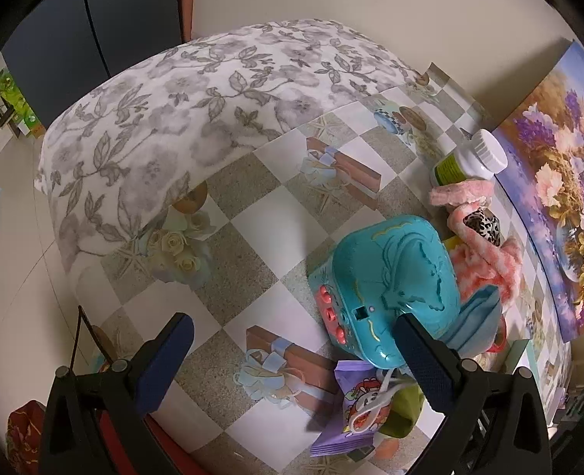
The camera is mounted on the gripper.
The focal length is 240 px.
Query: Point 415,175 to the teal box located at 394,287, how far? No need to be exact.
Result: 8 inches
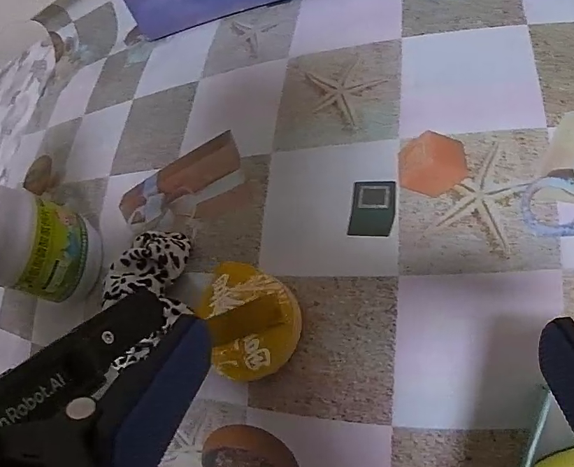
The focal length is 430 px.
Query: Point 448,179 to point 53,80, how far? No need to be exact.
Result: 16 inches
